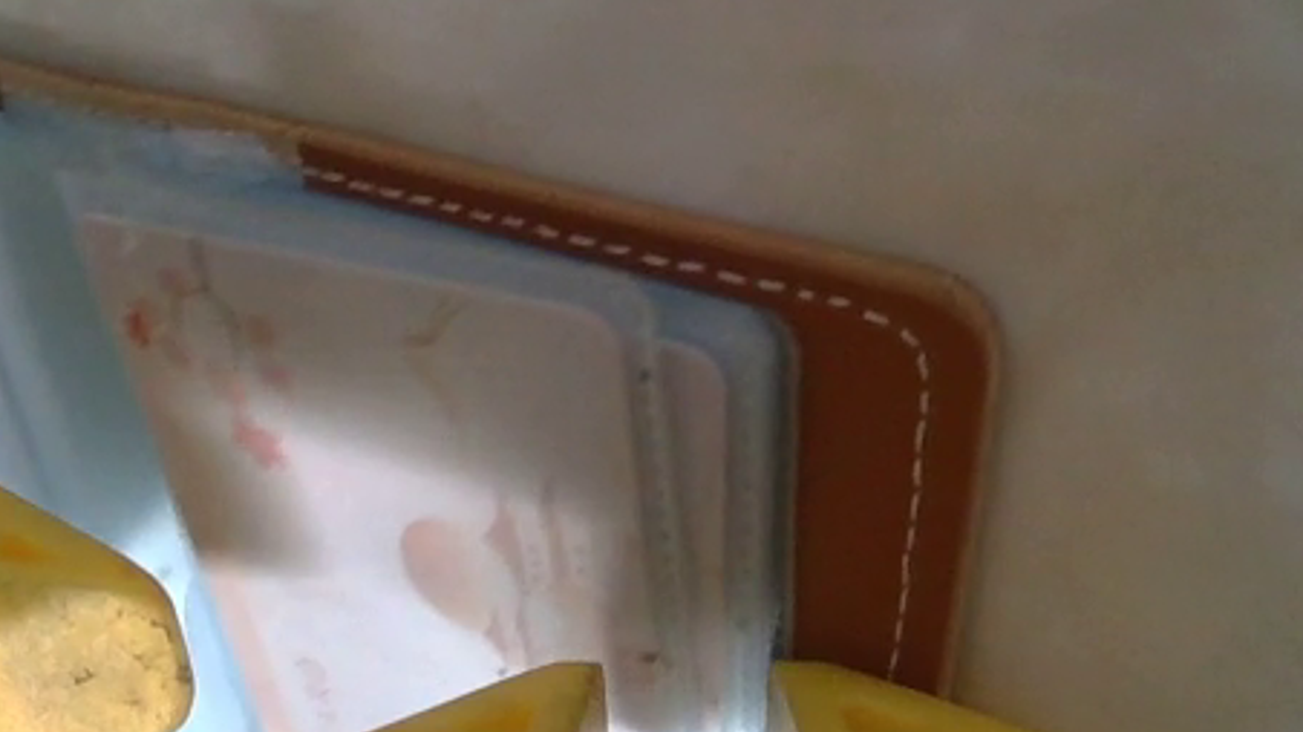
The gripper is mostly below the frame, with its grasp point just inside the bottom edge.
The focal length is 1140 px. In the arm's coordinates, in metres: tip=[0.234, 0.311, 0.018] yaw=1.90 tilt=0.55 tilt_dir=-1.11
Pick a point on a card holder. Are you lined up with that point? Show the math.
Card holder: at (436, 425)
Where the gripper would land: (692, 713)
Gap right in the picture ≈ -0.023 m
Gap up in the picture ≈ 0.022 m
Picture right, in the arm's axes = (cos(yaw), sin(yaw)) = (cos(1.90), sin(1.90)) = (-0.323, 0.946)
Picture up, in the arm's axes = (-sin(yaw), cos(yaw)) = (-0.946, -0.323)
Move = gap right × picture right + gap up × picture up = -0.023 × (-0.323, 0.946) + 0.022 × (-0.946, -0.323) = (-0.013, -0.029) m
New position = tip + move = (0.234, 0.311) + (-0.013, -0.029) = (0.221, 0.282) m
Distance to move = √((-0.013)² + (-0.029)²) = 0.032 m
Lined up (within 0.02 m)? 0.032 ≥ 0.02, so no
